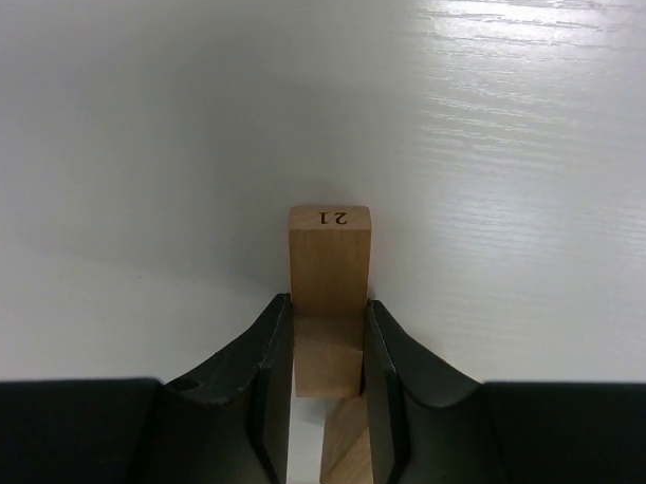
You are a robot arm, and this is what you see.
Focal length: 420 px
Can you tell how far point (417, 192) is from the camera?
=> 12.5 centimeters.
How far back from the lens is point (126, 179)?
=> 13.1 centimeters.
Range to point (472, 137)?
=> 11.5 centimeters.
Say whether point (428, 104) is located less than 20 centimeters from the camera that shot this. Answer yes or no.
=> Yes.
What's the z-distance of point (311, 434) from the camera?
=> 19.6 centimeters.
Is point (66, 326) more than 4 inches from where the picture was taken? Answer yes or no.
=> Yes.
